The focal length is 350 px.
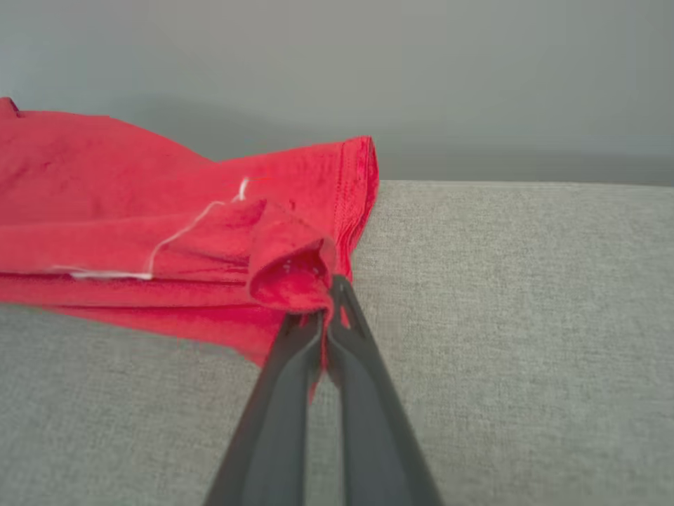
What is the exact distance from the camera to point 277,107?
0.331 metres

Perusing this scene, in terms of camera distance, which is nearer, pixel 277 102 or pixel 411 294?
pixel 411 294

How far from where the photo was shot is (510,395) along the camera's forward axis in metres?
0.148

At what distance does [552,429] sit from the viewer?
14.1 centimetres

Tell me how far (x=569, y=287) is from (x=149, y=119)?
16.57 inches

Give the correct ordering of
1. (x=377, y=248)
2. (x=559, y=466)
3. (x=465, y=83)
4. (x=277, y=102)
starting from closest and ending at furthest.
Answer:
(x=559, y=466)
(x=377, y=248)
(x=465, y=83)
(x=277, y=102)

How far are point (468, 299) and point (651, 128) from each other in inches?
10.36

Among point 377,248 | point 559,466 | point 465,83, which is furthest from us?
point 465,83

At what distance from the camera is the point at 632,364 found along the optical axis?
0.152 meters

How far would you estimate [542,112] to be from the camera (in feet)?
0.967

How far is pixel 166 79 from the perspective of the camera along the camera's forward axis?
1.059 feet

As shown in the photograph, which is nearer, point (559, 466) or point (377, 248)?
point (559, 466)

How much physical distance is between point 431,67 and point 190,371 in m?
0.272

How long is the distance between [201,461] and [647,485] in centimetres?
17.4

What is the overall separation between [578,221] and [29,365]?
29.9 centimetres

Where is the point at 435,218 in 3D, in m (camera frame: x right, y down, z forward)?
(0.055, -0.019, 0.197)

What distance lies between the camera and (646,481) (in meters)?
0.131

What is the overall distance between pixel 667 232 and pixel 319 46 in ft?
0.837

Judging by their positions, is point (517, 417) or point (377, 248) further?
point (377, 248)

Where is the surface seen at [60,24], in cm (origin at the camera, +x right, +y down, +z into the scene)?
(-24.8, -20.7, 28.0)

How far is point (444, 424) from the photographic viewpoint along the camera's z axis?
0.471ft

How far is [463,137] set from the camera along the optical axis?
0.332m

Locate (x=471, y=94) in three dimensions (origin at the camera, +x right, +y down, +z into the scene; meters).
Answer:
(0.111, -0.131, 0.290)
